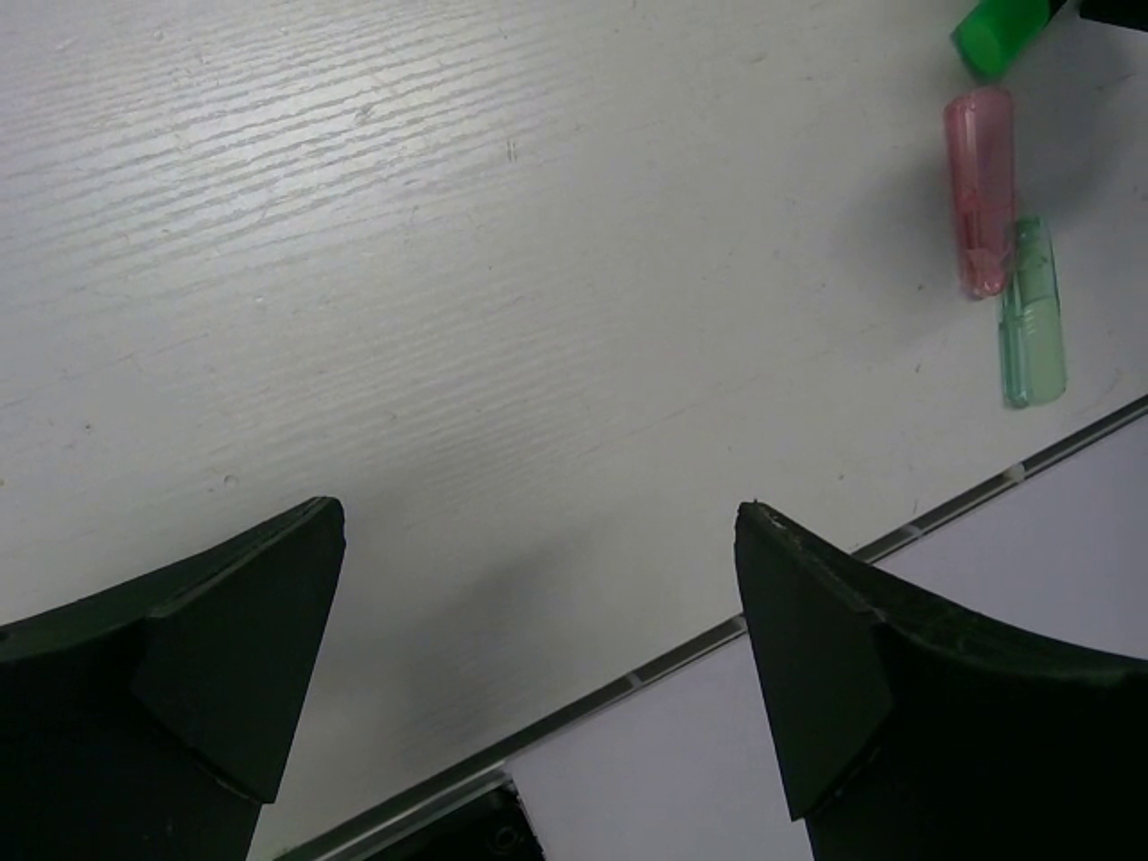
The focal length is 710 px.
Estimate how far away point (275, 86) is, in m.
0.212
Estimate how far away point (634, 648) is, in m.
0.283
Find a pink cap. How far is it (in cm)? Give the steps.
Pixel: (978, 117)
Endpoints: (977, 91), (985, 295)
Size in pixels = sqrt((985 - 977)^2 + (295 - 91)^2) = 204 px
True size: about 8.5 cm
Distance = focal length * true size / size in pixels = 710 * 8.5 / 204 = 29.6 cm
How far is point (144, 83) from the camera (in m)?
0.201
